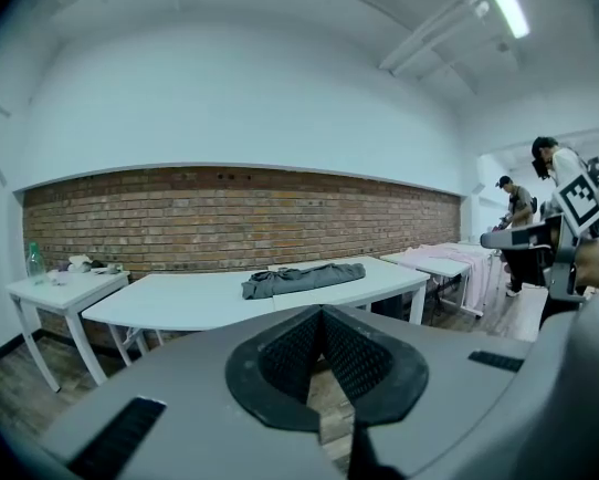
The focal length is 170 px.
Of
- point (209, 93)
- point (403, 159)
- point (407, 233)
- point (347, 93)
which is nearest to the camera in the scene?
point (209, 93)

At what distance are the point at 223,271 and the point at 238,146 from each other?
2.690 ft

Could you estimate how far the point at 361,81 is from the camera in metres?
1.107

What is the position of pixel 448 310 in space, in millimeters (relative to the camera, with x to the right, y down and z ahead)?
(1719, 879, 1462)

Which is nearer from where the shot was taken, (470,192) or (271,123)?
(271,123)

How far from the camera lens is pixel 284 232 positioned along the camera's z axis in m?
1.202

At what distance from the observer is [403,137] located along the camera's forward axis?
4.244ft

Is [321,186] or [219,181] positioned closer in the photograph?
[219,181]

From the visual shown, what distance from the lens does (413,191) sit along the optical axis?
156.2cm

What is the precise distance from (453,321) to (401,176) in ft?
5.371

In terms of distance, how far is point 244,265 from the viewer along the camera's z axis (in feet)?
3.744

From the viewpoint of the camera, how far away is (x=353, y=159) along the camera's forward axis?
45.30 inches

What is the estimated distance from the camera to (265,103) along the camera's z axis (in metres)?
0.926

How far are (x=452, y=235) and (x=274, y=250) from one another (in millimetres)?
2552

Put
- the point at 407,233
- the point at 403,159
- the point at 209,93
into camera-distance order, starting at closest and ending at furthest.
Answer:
1. the point at 209,93
2. the point at 403,159
3. the point at 407,233

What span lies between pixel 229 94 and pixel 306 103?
0.552 metres

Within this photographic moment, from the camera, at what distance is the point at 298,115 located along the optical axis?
3.275 ft

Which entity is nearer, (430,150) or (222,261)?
(222,261)

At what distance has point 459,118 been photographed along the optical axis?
5.514ft

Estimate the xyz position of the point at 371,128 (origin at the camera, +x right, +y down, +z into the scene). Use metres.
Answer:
(0.612, -0.962, 1.175)

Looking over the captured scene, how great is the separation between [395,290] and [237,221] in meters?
1.020

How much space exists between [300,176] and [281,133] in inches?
13.30

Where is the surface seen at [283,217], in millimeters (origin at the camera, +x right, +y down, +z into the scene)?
(-116, -162, 1189)
